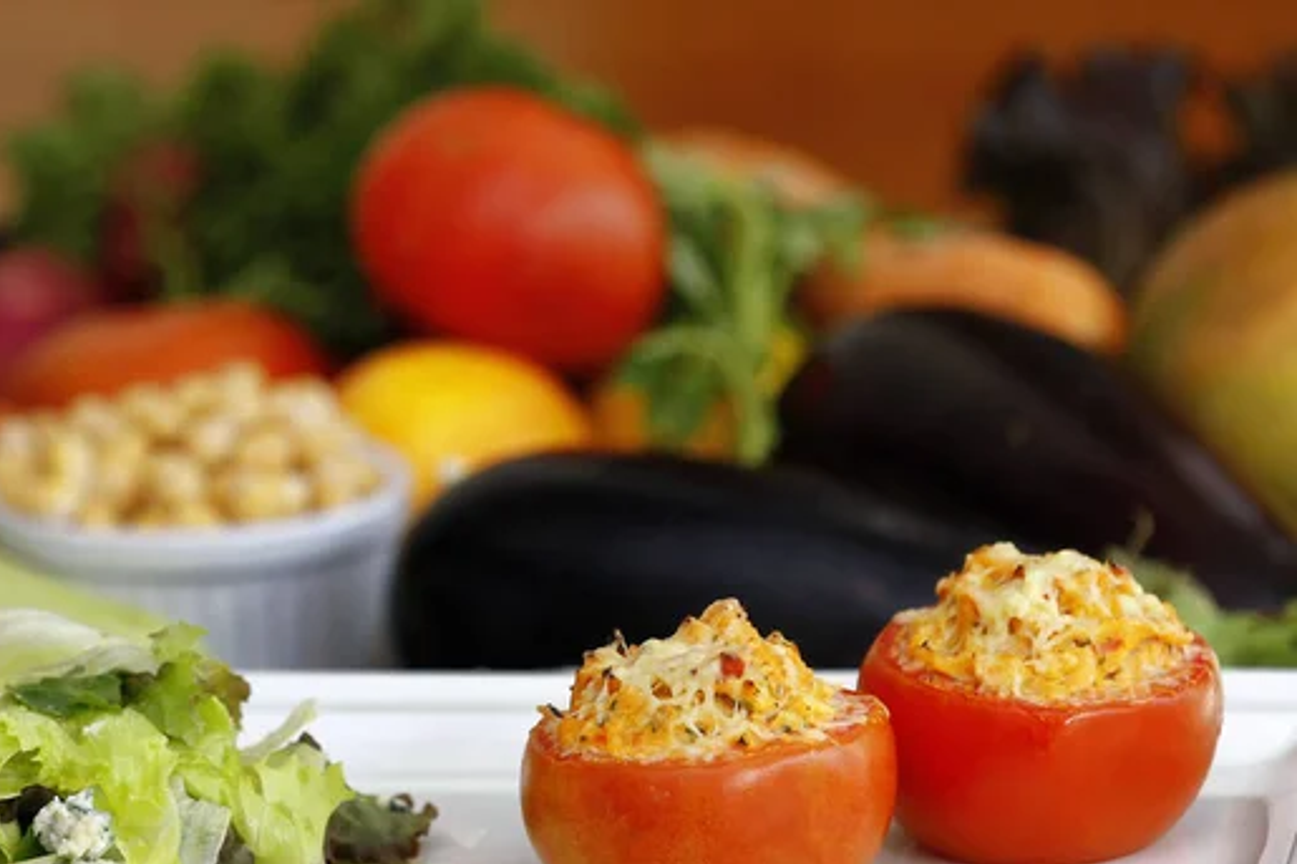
the blurred eggplant seen at column 661, row 560 camera depth - 78.8 cm
the pile of chickpeas camera depth - 81.0 cm
the roasted tomato with filling seen at column 708, row 782 camera depth - 58.2 cm
the white ramekin camera depth - 79.8 cm
